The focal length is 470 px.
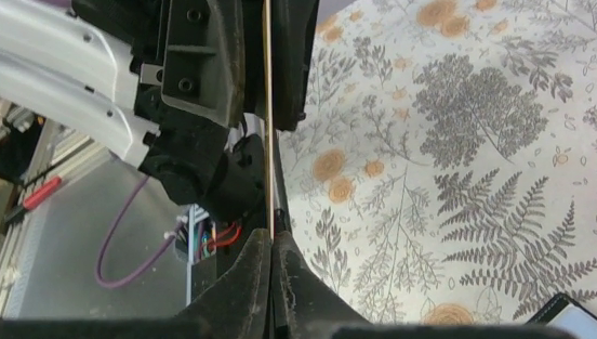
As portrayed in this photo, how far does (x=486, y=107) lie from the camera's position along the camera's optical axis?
43.5cm

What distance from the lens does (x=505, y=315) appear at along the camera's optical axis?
1.072ft

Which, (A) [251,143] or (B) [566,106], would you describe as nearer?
(B) [566,106]

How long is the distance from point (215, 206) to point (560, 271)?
12.36 inches

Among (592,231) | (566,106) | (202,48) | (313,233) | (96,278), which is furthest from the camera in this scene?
(96,278)

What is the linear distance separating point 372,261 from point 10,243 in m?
0.720

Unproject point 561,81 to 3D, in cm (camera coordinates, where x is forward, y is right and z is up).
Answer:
(40.9, 22.4, 7.4)

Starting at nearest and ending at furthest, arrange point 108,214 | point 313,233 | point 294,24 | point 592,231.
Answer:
point 294,24 < point 592,231 < point 313,233 < point 108,214

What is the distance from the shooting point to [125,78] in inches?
13.07

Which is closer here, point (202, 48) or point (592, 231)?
point (202, 48)

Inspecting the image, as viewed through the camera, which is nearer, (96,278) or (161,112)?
(161,112)

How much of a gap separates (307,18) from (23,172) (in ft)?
4.946

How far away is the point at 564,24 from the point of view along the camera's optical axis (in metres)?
0.440

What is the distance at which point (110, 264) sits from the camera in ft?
1.999

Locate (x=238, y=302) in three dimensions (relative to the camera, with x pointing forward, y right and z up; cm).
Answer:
(8.5, -1.1, -2.5)

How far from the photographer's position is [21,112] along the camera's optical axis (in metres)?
1.183

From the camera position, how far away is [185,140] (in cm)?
41.3

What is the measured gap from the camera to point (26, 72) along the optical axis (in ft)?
1.195

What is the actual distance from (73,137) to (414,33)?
0.718 meters

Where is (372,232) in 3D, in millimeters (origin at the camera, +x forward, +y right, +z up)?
(424, 66, -57)

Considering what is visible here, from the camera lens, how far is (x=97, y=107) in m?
0.388

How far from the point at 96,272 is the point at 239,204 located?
0.864 ft

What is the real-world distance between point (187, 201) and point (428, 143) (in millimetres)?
241
